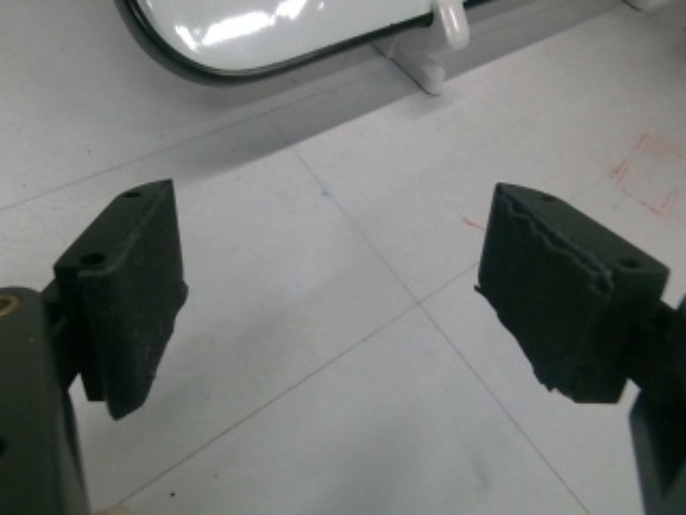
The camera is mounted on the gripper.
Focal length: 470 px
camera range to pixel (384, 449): 126 mm.
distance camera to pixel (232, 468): 115 mm.
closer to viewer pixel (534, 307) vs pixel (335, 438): Pixel (534, 307).
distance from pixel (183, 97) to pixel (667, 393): 170 mm.
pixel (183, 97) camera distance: 174 mm.
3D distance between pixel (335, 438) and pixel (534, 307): 64 mm.
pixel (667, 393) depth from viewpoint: 71 mm.
